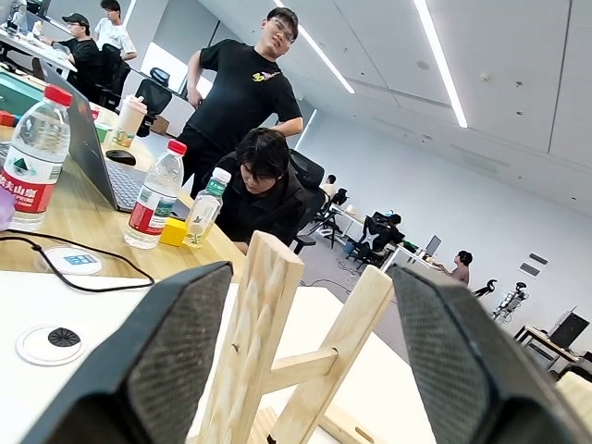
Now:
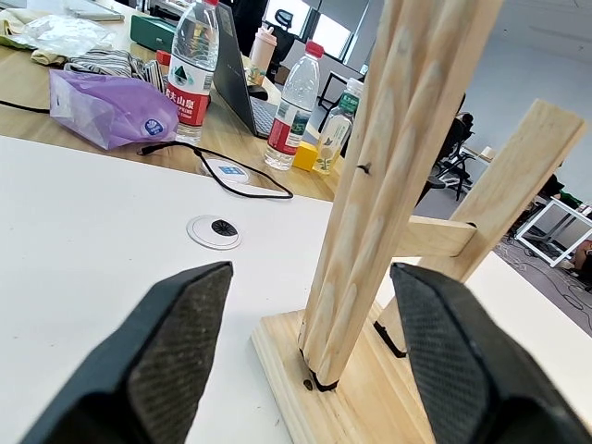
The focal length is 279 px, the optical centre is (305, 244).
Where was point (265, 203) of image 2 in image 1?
[119, 295]
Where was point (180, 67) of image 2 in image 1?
[21, 159]
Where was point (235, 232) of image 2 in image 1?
[77, 340]
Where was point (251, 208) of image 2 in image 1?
[101, 306]
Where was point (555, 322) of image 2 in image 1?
[385, 363]
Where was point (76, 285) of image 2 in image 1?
out of view
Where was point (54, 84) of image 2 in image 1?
out of view
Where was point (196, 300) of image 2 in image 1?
on the gripper
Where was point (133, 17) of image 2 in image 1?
out of view
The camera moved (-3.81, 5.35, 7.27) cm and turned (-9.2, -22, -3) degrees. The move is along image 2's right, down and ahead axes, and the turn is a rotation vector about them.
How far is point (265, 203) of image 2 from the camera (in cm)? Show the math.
Same point in image 1: (119, 295)
Lens distortion: small
Without the rotation = (119, 295) rotated by (9.2, 22, 3) degrees = (248, 239)
Disparity in y = 239 - 203 = 36 px
Pixels from centre = 239 - 244 = -5 px
Depth = (focal length * move down - pixels from centre * move ahead) / disparity = (279 * 5.35 - (-5) * 7.27) / 36 = (1492.65 - (-36.35)) / 36 = 1529 / 36 = 42.5 cm
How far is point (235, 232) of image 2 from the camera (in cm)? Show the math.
Same point in image 1: (77, 340)
Lens distortion: small
Without the rotation = (77, 340) rotated by (9.2, 22, 3) degrees = (220, 272)
Disparity in y = 272 - 232 = 40 px
Pixels from centre = 272 - 244 = 28 px
Depth = (focal length * move down - pixels from centre * move ahead) / disparity = (279 * 5.35 - 28 * 7.27) / 40 = (1492.65 - 203.56) / 40 = 1289.09 / 40 = 32.2 cm
